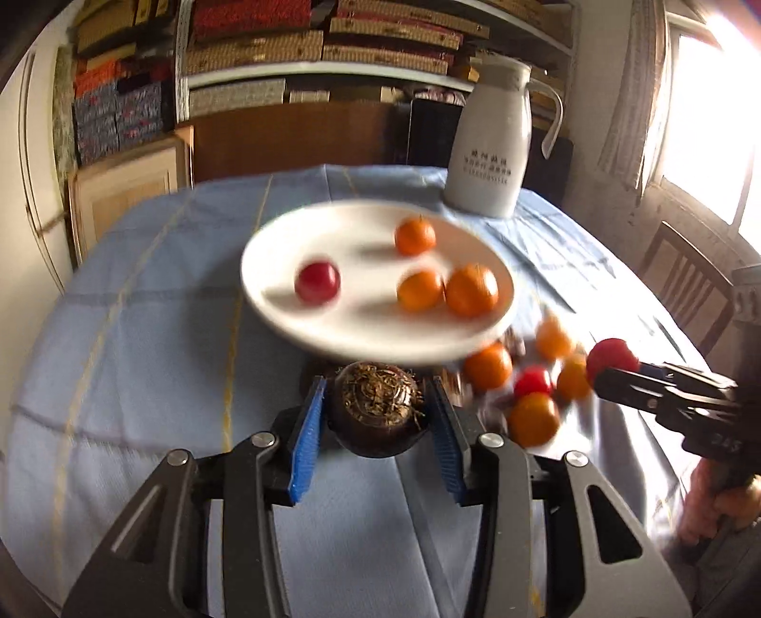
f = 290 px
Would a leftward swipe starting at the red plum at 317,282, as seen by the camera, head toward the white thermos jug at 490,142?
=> no
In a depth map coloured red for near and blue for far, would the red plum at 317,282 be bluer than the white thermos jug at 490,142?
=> no
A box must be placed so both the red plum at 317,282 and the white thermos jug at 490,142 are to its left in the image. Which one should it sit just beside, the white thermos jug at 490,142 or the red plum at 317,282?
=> the white thermos jug
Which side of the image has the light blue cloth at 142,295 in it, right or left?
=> left
